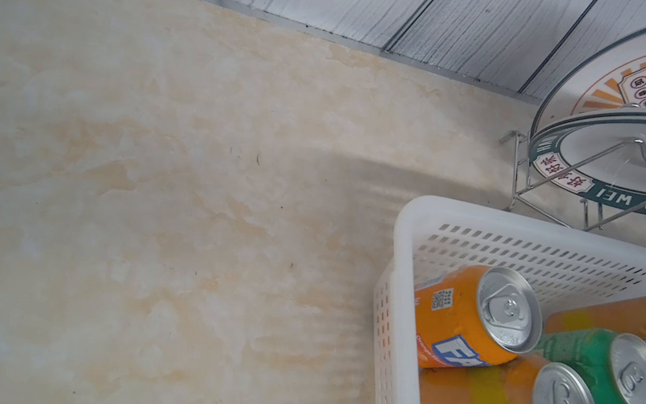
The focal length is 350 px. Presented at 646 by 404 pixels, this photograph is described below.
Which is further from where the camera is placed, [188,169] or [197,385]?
[188,169]

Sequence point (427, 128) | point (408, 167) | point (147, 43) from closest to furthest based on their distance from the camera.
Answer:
point (147, 43) → point (408, 167) → point (427, 128)

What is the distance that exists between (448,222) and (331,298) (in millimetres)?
117

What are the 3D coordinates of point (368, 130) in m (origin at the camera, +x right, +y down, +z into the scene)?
(0.050, -0.075, 0.424)

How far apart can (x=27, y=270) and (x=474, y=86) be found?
555 millimetres

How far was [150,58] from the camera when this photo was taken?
34.6 cm

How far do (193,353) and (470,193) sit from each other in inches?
14.04

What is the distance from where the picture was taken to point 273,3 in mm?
444

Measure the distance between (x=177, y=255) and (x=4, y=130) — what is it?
0.170 meters

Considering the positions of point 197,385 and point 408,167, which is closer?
point 197,385

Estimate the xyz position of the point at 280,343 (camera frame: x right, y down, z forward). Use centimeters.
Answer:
(-3.7, 11.4, 28.7)

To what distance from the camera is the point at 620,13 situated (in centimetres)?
49.6

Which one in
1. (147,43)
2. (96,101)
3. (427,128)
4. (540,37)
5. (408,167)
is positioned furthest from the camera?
(540,37)

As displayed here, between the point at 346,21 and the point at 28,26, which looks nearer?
the point at 28,26

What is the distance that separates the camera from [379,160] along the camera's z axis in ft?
1.351

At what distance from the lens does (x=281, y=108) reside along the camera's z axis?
386mm

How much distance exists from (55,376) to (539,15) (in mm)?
617

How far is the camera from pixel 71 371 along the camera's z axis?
8.66 inches

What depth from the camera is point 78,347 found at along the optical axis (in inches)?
8.93

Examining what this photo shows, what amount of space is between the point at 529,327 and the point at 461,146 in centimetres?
27.1

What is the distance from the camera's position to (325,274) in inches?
12.98

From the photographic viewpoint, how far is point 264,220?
326 millimetres

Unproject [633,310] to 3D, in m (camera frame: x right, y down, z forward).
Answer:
(0.266, 0.090, 0.332)
